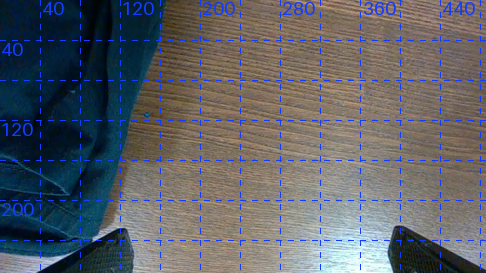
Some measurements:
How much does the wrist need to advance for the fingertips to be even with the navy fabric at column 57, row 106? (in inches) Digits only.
2.3
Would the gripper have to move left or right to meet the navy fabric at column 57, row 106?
left
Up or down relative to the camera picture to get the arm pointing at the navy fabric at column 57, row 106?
up
